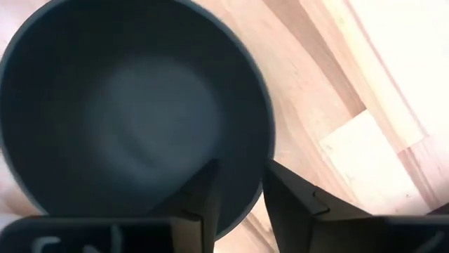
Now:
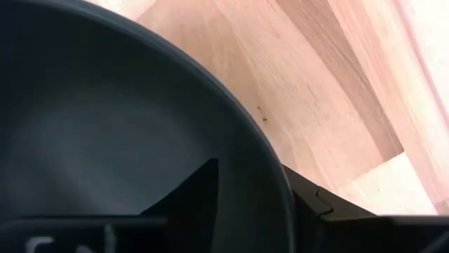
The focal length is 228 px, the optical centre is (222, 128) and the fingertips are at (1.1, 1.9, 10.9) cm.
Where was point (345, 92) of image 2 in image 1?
[317, 64]
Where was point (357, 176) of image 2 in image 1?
[333, 130]
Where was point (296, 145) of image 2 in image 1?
[284, 106]
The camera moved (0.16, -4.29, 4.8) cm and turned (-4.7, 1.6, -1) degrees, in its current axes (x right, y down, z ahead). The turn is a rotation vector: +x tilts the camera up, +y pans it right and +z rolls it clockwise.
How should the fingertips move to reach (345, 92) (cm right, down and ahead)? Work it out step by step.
Match in image 1: (317, 64)
Lens distortion: small
Without the rotation = (317, 64) rotated by (4.7, -1.6, 1) degrees = (313, 46)
Shift in y = 46 − 92 = -46 px
Pixels from centre = 46 − 128 = -82 px
Depth = (focal length × move down − pixels from centre × move ahead) ÷ shift = (228 × (-4.29) − (-82) × 4.8) ÷ (-46) = (-978.12 − (-393.6)) ÷ (-46) = -584.52 ÷ (-46) = 12.7 cm
Right of the camera = (x − centre x) × depth ÷ focal length = (345 − 222) × 12.7 ÷ 228 = 6.9 cm
Down from the camera = (y − centre y) × depth ÷ focal length = (92 − 128) × 12.7 ÷ 228 = -2.0 cm
From the fingertips = (right, down, depth) − fingertips = (6.9, -2.0, 12.7) − (1.1, 1.9, 10.9) = (5.8, -3.9, 1.8) cm
Between the fingers? no
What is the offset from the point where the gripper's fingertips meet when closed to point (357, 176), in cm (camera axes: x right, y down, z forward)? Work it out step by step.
Match in image 1: (333, 130)
Lens distortion: small
Without the rotation = (333, 130) rotated by (4.7, -1.6, 1) degrees = (326, 113)
Shift in y = 113 − 176 = -63 px
Pixels from centre = 113 − 128 = -15 px
Depth = (focal length × move down − pixels from centre × move ahead) ÷ shift = (228 × (-4.29) − (-15) × 4.8) ÷ (-63) = (-978.12 − (-72)) ÷ (-63) = -906.12 ÷ (-63) = 14.4 cm
Right of the camera = (x − centre x) × depth ÷ focal length = (357 − 222) × 14.4 ÷ 228 = 8.5 cm
Down from the camera = (y − centre y) × depth ÷ focal length = (176 − 128) × 14.4 ÷ 228 = 3.0 cm
From the fingertips = (right, down, depth) − fingertips = (8.5, 3.0, 14.4) − (1.1, 1.9, 10.9) = (7.4, 1.1, 3.5) cm
Between the fingers? no
